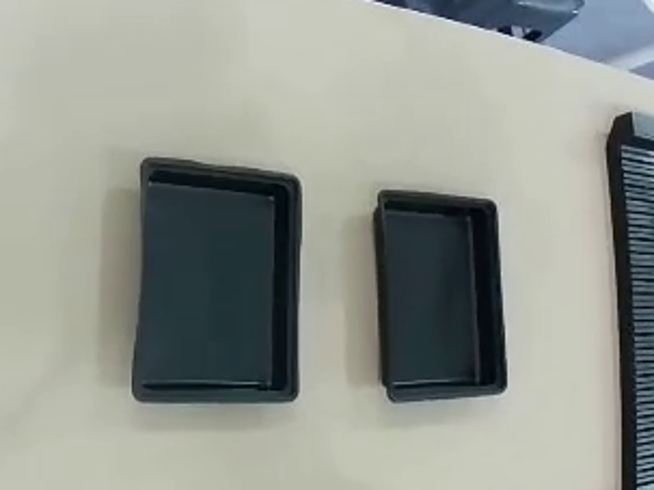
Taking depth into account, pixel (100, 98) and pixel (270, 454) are 330 millimetres apart.
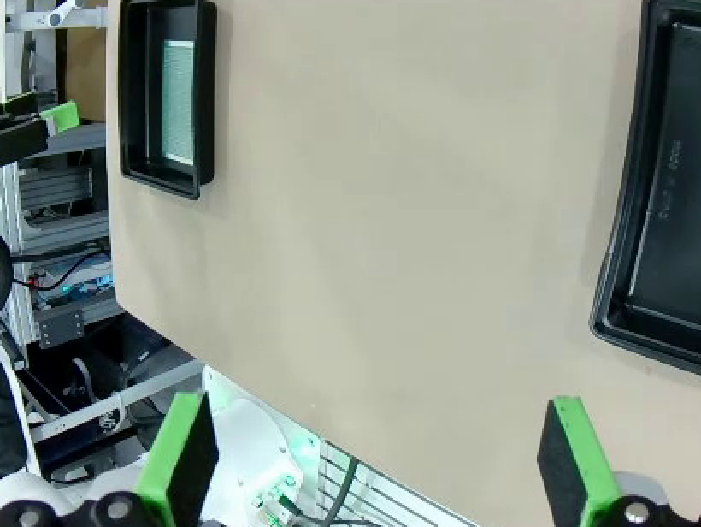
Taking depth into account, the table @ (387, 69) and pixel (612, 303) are 217 millimetres apart.
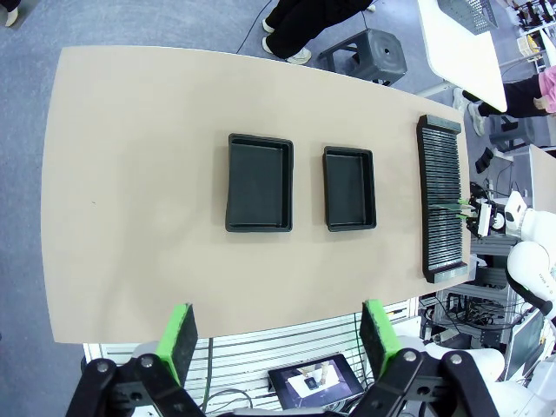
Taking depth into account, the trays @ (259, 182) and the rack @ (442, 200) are 567 millimetres apart.
